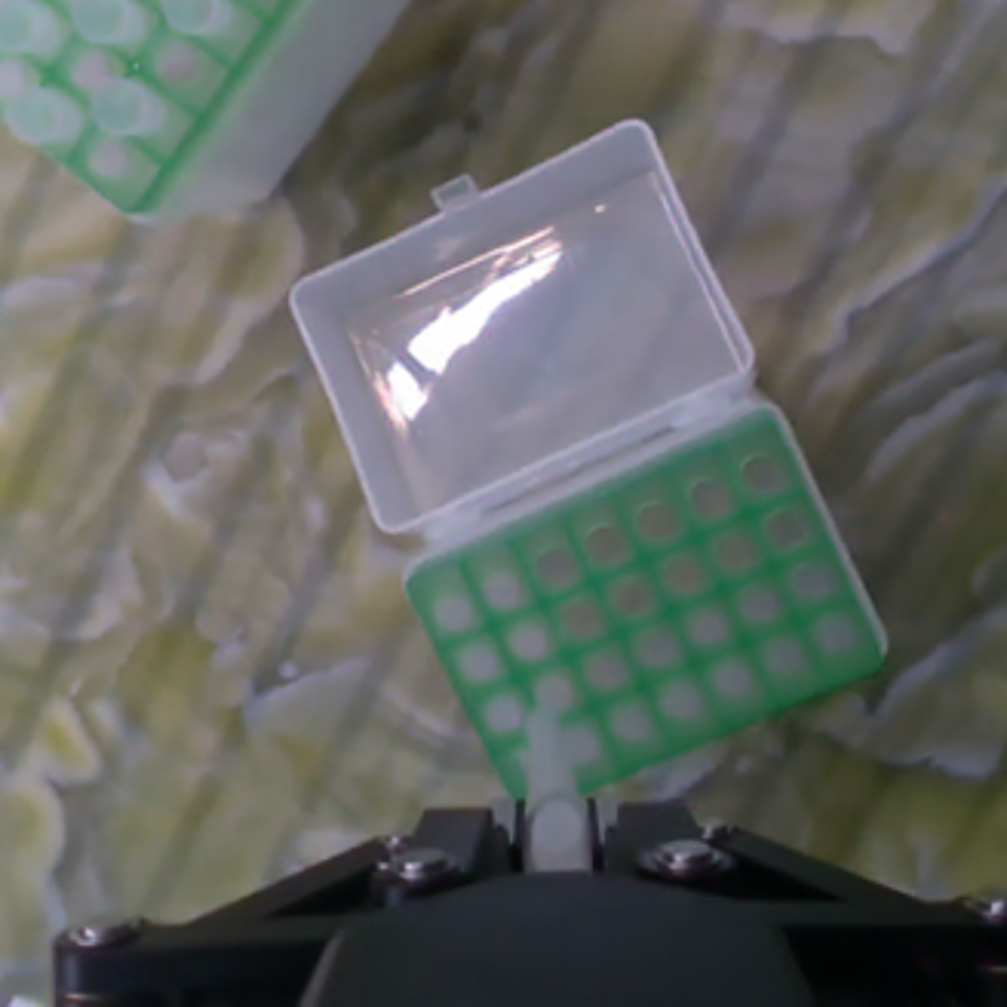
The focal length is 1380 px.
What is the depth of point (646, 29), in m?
0.513
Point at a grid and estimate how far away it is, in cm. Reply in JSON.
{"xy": [649, 612], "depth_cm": 41.2}
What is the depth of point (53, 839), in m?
0.584
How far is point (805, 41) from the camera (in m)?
0.510
